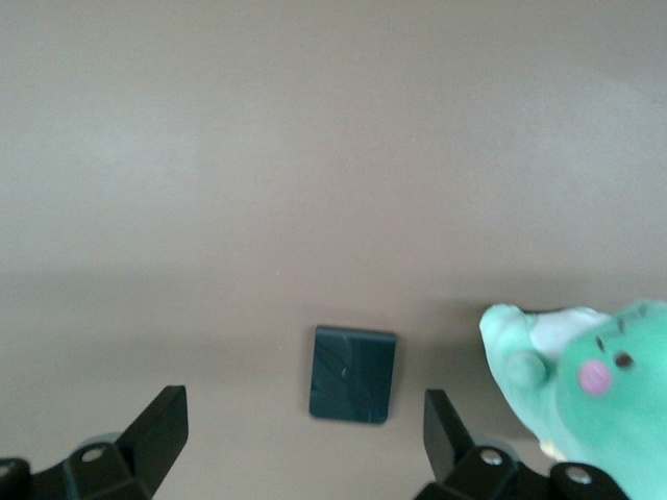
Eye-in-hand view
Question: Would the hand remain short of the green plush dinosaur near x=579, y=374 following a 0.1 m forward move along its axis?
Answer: No

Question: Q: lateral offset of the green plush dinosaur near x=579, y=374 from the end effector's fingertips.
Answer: Right: 0.147 m

